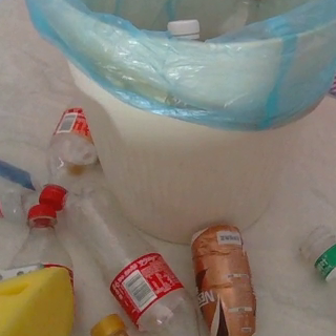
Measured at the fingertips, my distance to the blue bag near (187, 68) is 17.7 centimeters.
